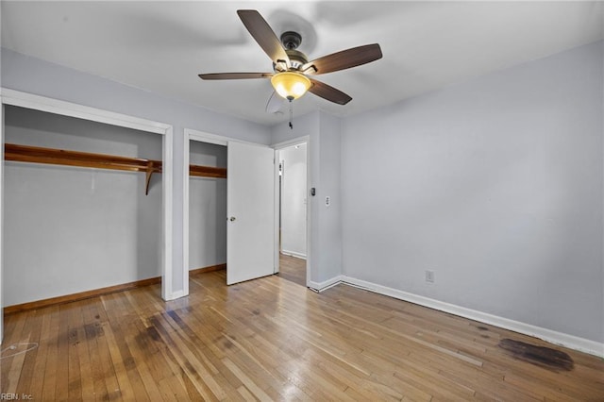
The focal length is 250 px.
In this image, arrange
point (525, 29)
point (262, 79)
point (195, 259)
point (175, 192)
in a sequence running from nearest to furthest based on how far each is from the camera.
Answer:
1. point (525, 29)
2. point (262, 79)
3. point (175, 192)
4. point (195, 259)

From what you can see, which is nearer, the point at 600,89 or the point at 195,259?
the point at 600,89

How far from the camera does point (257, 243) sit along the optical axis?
3.85 metres

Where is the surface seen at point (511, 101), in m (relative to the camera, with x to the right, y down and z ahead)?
(2.01, -0.96, 2.37)

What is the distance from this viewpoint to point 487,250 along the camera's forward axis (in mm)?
2488

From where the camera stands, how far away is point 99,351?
2.00 meters

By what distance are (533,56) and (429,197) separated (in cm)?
153

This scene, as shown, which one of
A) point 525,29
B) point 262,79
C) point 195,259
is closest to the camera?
point 525,29

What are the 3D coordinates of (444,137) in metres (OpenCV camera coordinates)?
(1.60, -0.72, 2.79)

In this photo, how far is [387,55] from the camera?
215cm

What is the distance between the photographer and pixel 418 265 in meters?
2.97

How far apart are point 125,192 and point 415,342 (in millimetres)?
3868

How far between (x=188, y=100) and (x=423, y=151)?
2968mm

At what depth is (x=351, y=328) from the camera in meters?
2.37

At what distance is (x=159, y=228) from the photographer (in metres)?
3.65

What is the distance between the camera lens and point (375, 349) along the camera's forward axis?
80.2 inches

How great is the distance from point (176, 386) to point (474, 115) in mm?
3499

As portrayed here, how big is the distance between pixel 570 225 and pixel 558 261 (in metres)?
0.33

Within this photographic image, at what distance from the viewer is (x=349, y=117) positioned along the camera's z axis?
367cm

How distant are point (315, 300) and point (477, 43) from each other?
300 cm

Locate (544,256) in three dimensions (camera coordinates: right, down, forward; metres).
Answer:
(2.15, 0.49, 2.19)

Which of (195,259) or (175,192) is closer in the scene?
(175,192)

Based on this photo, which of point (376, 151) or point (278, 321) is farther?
point (376, 151)
